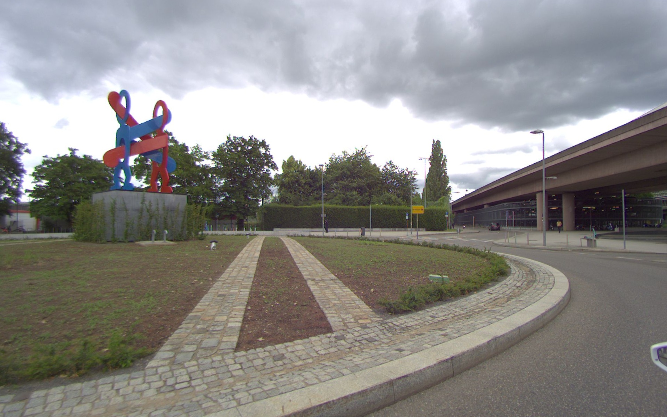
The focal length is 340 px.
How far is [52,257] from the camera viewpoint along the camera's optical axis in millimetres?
9878

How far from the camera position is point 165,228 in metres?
17.0

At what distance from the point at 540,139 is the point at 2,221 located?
7065cm

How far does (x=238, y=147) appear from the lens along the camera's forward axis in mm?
52085

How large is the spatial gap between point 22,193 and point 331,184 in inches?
1848

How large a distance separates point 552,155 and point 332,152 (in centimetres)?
3667

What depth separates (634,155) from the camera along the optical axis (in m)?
40.9

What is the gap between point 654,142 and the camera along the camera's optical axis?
3785 centimetres

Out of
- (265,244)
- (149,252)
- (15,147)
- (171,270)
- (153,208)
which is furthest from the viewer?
(15,147)

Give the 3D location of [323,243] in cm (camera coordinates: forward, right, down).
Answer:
(1623, -58, 150)

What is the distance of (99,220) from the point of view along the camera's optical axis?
14917mm

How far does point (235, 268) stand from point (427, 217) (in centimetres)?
5278

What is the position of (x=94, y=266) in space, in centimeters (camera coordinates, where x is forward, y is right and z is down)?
(825, -583, 127)

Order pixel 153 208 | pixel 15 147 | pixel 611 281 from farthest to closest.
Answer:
pixel 15 147, pixel 153 208, pixel 611 281

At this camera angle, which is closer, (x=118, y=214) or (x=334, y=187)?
(x=118, y=214)

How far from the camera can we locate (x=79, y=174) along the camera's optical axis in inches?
1871

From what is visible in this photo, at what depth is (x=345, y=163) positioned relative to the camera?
62.7 m

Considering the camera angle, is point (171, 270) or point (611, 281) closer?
point (171, 270)

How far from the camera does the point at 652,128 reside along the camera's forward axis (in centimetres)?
3429

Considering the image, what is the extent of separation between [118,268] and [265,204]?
148 feet

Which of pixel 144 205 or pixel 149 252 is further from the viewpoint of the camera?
pixel 144 205

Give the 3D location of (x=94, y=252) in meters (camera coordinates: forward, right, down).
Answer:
(11.26, -7.96, 1.30)

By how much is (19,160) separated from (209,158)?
997 inches
